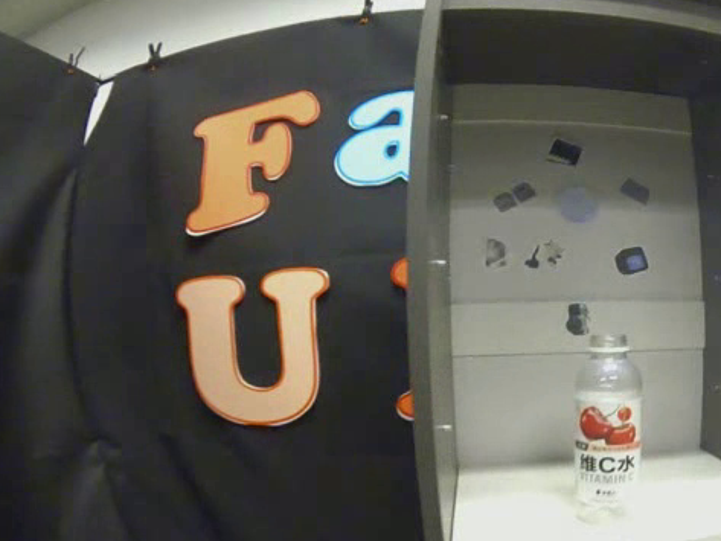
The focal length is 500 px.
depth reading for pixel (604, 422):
36.2 centimeters
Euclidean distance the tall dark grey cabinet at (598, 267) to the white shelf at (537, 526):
39.9 centimeters
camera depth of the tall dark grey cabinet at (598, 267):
59.6 centimeters
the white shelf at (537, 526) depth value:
35.8 centimeters
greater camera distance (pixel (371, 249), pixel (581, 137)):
Pixel (371, 249)
